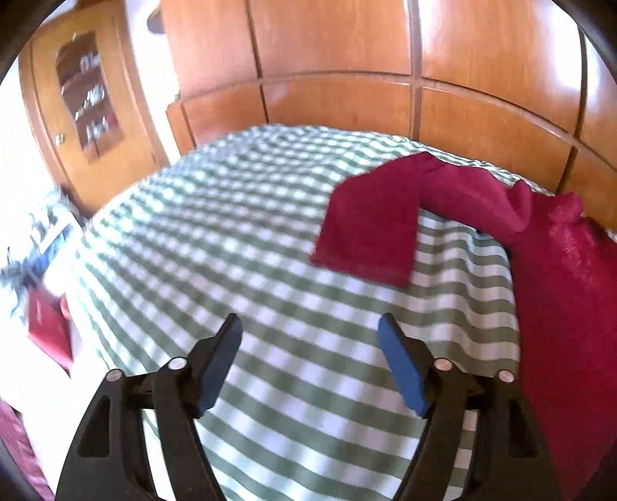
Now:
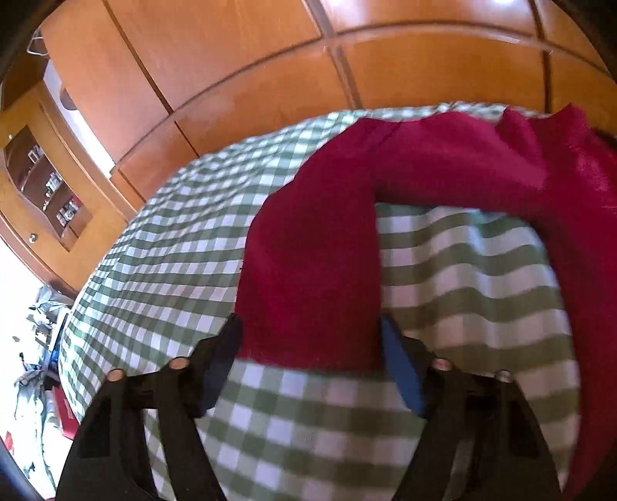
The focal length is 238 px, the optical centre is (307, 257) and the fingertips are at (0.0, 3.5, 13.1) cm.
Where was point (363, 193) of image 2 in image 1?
[416, 196]
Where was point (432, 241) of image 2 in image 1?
[445, 236]
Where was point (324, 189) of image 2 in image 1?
[390, 187]
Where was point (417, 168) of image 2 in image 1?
[450, 194]
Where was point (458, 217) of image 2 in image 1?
[463, 229]
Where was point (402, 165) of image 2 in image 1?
[442, 190]
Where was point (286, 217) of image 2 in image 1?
[360, 196]
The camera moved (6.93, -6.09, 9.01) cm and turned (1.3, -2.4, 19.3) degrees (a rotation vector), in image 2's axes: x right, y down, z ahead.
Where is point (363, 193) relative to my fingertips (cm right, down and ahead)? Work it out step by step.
In image 1: (416, 196)
Lens distortion: too large to triangulate
Estimated depth ≈ 16.6 cm
Right of the camera ≈ 4.1 cm
Down from the camera ≈ -4.7 cm
From the fingertips = (right, down, depth) - fingertips = (4.1, -4.7, 16.6) - (0.0, 3.5, 13.1) = (4.1, -8.2, 3.5) cm
Between the fingers? no
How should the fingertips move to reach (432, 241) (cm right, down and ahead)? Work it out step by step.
In image 1: (445, 236)
Lens distortion: too large to triangulate
Estimated depth ≈ 13.9 cm
Right of the camera ≈ 8.2 cm
Down from the camera ≈ -1.0 cm
From the fingertips = (right, down, depth) - fingertips = (8.2, -1.0, 13.9) - (0.0, 3.5, 13.1) = (8.2, -4.5, 0.8) cm
Between the fingers? no
